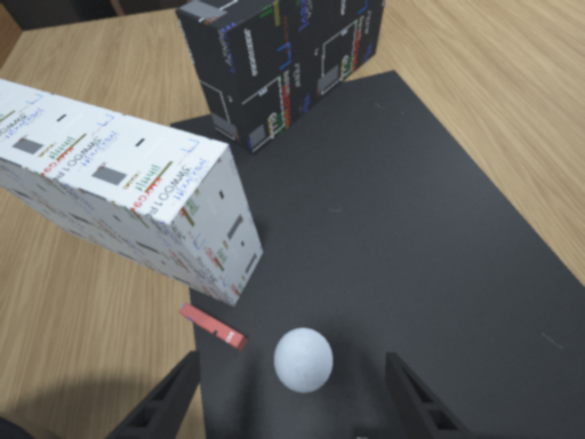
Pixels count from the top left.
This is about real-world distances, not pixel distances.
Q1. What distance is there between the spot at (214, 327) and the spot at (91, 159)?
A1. ~5.4 inches

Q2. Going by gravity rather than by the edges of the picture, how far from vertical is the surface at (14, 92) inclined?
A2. ~90 deg

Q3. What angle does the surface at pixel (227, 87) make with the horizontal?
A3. ~90 deg

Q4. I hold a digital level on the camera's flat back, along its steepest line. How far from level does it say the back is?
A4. ~32 deg

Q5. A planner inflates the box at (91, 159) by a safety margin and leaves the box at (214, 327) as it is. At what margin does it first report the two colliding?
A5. ~0.6 inches

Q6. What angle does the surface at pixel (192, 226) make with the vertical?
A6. ~0 deg

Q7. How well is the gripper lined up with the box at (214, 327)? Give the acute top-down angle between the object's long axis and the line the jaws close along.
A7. ~28 deg

